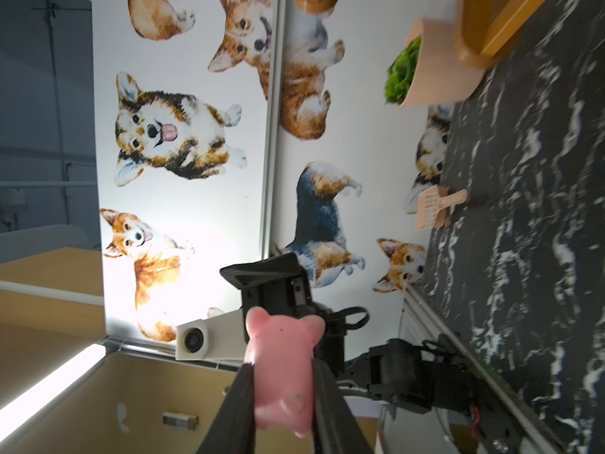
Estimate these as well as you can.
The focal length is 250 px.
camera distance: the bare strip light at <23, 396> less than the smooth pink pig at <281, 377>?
No.

